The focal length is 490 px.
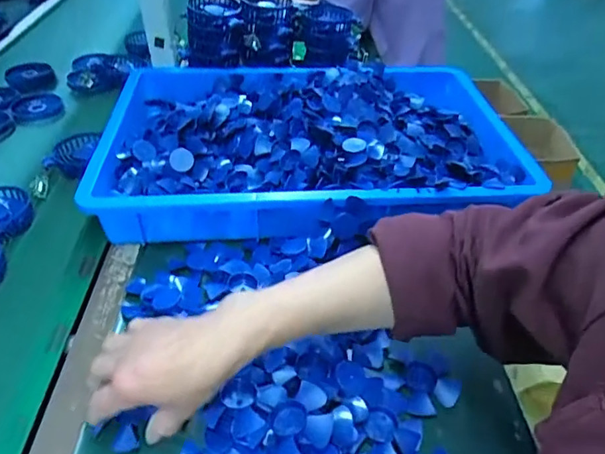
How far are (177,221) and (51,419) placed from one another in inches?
9.48

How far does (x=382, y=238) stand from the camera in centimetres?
40.8

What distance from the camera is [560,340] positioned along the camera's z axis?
32.4 cm

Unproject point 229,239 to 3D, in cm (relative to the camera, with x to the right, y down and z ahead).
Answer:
(-9.2, 1.6, 62.1)

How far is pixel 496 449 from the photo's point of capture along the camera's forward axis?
430mm

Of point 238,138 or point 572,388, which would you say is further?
point 238,138

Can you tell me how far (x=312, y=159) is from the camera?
62.8cm

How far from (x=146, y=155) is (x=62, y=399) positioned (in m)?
0.321

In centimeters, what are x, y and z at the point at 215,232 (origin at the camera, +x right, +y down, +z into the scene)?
(-10.8, 0.7, 61.1)

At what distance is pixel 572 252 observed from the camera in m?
0.302

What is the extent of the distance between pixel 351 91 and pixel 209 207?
0.348m

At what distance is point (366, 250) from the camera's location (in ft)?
1.352

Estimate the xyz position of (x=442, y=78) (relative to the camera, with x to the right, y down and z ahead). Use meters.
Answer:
(0.239, -0.253, 0.834)

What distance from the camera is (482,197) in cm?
59.0

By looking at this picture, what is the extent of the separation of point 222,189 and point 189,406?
14.52 inches

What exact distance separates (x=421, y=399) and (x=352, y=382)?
68mm

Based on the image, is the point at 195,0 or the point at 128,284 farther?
the point at 195,0

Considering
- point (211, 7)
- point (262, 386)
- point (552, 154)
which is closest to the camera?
point (262, 386)

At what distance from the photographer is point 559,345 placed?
325mm

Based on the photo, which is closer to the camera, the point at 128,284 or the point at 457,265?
the point at 457,265

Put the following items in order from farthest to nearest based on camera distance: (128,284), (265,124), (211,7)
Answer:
1. (211,7)
2. (265,124)
3. (128,284)

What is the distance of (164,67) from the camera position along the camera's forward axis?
34.49 inches
